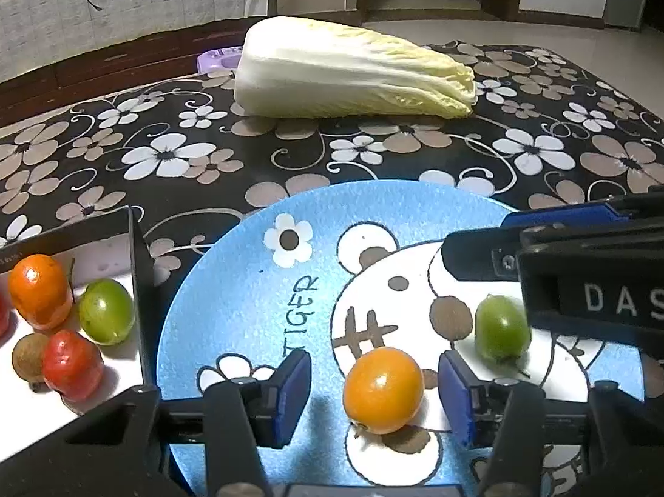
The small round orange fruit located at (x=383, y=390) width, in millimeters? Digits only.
31
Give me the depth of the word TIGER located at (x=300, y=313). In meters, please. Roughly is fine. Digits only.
0.22
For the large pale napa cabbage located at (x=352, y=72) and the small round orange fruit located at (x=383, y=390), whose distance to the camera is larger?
large pale napa cabbage
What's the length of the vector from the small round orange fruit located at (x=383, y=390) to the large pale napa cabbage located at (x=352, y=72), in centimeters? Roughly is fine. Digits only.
26
